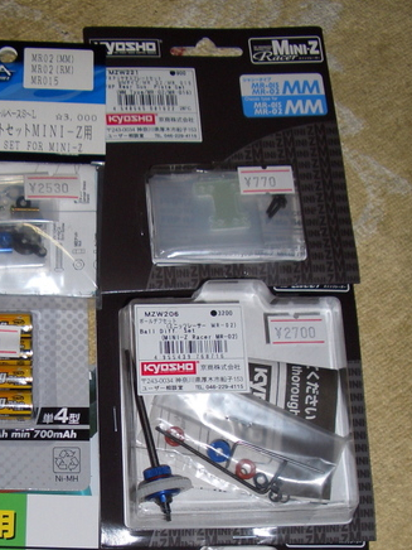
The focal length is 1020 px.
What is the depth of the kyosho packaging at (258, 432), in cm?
38.5
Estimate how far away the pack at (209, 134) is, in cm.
41.3
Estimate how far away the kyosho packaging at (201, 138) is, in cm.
41.3
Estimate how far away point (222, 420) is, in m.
0.376
